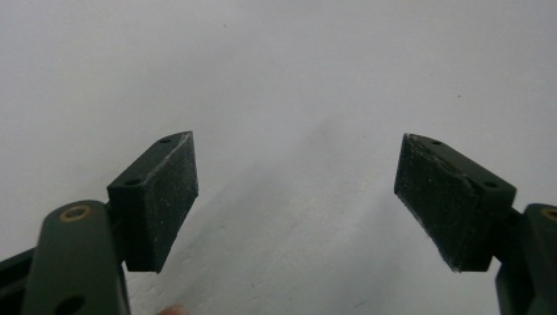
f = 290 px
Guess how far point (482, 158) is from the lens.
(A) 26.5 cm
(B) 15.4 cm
(B)
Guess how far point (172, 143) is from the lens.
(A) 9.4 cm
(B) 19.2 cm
(A)
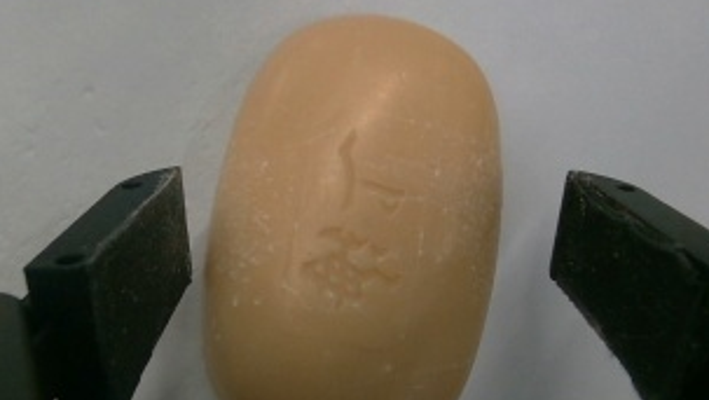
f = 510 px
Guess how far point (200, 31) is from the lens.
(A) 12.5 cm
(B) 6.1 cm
(A)
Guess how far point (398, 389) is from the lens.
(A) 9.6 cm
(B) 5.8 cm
(A)
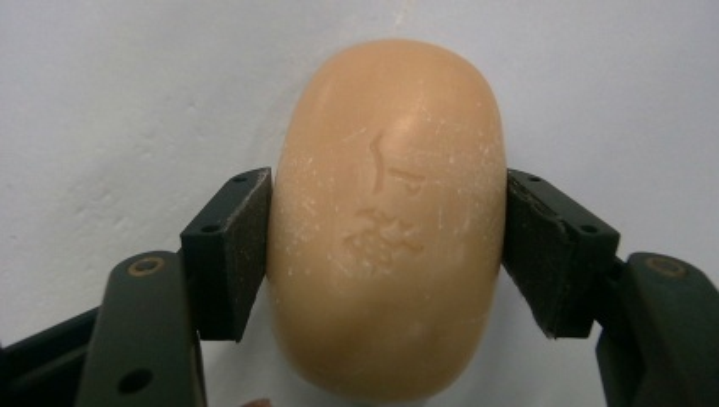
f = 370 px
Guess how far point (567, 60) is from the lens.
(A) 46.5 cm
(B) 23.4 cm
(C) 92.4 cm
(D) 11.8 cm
(D)
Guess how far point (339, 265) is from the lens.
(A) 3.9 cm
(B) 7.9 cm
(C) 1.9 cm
(B)
